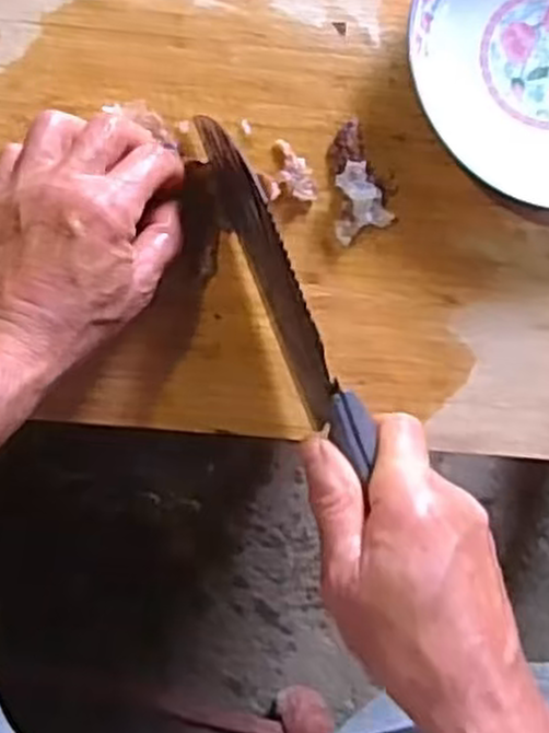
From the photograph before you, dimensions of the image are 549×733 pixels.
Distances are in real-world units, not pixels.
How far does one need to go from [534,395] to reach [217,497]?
14.72 inches

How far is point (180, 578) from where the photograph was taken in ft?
2.62

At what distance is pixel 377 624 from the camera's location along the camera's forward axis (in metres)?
0.38

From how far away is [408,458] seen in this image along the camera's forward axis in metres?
0.40

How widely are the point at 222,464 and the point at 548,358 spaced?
1.220 feet

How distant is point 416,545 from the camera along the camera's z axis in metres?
0.38

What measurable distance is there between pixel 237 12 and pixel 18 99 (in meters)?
0.13

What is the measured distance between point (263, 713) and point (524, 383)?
0.46m

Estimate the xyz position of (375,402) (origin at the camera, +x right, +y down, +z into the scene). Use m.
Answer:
(0.056, 0.017, 0.495)

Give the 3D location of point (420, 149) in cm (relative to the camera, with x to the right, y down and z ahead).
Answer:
(8.3, -12.4, 48.1)

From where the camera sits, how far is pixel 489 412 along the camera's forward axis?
1.651 ft

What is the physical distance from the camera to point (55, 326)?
39.1 cm

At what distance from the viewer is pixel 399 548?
37.6cm

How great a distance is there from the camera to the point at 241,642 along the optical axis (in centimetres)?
81.1

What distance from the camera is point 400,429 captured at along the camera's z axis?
408 millimetres

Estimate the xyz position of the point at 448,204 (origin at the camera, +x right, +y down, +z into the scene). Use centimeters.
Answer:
(9.9, -9.3, 48.5)
